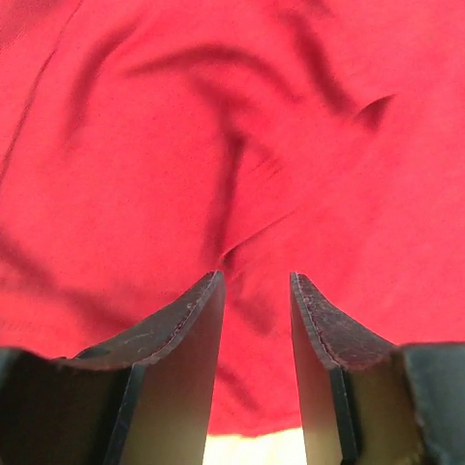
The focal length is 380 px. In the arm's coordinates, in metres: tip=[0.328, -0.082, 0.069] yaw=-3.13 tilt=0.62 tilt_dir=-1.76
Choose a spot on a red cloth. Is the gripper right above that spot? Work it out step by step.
Red cloth: pixel (379, 149)
Spot straight below the gripper: (242, 236)
Error right in the picture ~ 0.075 m
Error up in the picture ~ 0.043 m
Picture right, in the arm's axes = (cos(yaw), sin(yaw)) = (cos(-3.13), sin(-3.13)) = (-1.000, -0.012)
Picture up, in the arm's axes = (-sin(yaw), cos(yaw)) = (0.012, -1.000)
Move = error right * picture right + error up * picture up = 0.075 * (-1.000, -0.012) + 0.043 * (0.012, -1.000) = (-0.074, -0.044) m
Goal = tip + move = (0.328, -0.082) + (-0.074, -0.044) = (0.254, -0.126) m
Length of the move = sqrt((-0.074)**2 + (-0.044)**2) = 0.086 m
Lined up (within 0.02 m)? 0.086 >= 0.02, so no
